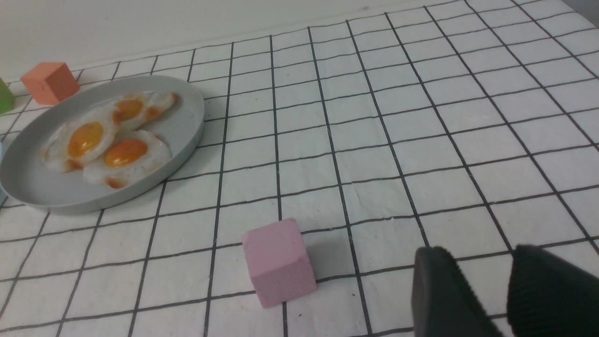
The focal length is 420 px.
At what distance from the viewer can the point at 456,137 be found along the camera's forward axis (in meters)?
0.345

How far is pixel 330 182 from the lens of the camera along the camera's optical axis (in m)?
0.329

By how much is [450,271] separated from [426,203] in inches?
8.22

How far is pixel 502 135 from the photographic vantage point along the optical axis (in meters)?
0.338

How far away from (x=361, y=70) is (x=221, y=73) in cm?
15.8

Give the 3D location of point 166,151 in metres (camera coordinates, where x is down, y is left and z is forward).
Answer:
(-0.022, 0.128, 0.383)

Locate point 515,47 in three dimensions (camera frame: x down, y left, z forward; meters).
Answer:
(-0.128, -0.206, 0.425)

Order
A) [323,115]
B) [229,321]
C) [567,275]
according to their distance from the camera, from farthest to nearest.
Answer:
1. [323,115]
2. [229,321]
3. [567,275]

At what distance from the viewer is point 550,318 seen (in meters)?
0.090

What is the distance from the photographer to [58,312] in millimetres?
281

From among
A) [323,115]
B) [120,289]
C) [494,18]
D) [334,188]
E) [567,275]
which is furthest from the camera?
[494,18]

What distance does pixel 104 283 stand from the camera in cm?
29.2

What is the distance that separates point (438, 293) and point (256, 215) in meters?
0.236

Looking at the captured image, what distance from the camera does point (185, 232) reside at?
0.315 meters

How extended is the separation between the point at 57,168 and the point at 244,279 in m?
0.228

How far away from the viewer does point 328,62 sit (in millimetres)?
460

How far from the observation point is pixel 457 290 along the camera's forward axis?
91 millimetres

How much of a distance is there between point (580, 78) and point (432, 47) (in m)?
0.140

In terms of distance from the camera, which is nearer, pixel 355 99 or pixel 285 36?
pixel 355 99

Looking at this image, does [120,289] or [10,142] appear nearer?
[120,289]

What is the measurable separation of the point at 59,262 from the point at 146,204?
0.238ft

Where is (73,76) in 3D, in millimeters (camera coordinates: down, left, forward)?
(-114, 271, 492)

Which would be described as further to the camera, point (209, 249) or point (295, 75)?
point (295, 75)
